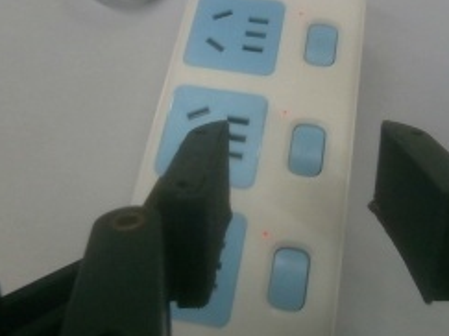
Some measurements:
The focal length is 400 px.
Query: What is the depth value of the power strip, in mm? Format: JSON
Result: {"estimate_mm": 147}
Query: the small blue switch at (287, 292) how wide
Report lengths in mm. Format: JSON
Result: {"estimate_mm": 11}
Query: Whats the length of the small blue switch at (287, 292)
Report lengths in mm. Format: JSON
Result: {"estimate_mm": 17}
